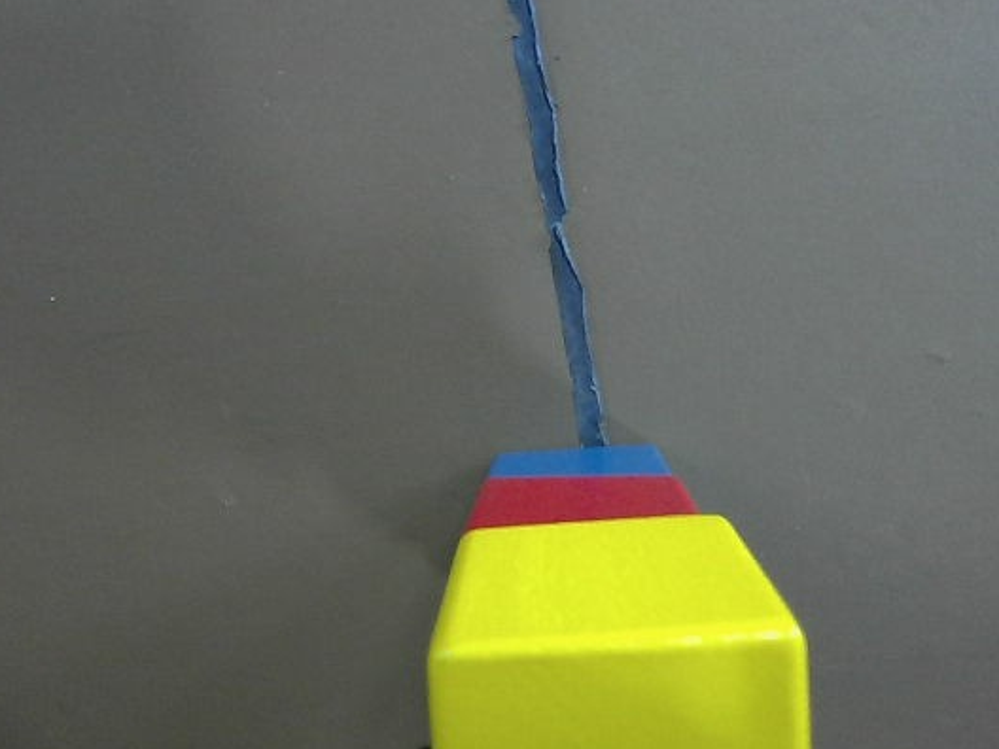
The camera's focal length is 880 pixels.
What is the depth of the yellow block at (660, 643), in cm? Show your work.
Real size: about 5.4 cm
Edge pixels: (432, 643), (803, 643)
Apparent size = 803 - 432 = 371 px
Depth = focal length * real size / apparent size = 880 * 5.4 / 371 = 12.8 cm
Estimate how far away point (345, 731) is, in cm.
27.5
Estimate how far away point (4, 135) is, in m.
0.265
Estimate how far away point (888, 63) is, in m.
0.265
